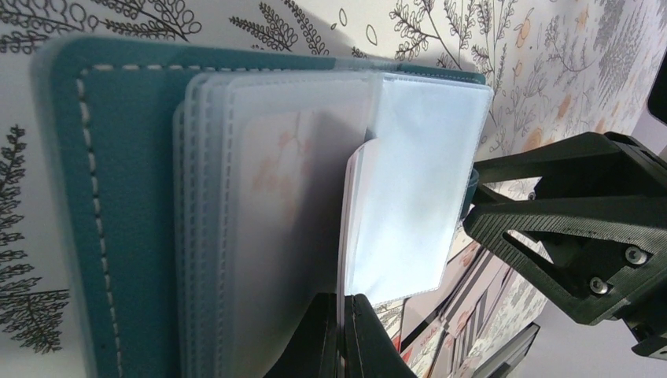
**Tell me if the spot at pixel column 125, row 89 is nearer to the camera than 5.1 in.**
yes

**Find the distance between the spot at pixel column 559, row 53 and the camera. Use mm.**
roughly 216 mm

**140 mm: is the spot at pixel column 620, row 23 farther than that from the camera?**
yes

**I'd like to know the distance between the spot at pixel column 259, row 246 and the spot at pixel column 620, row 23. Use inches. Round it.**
roughly 14 in

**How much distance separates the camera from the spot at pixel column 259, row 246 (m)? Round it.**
roughly 0.09 m

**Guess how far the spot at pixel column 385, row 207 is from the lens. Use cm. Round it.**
roughly 12 cm

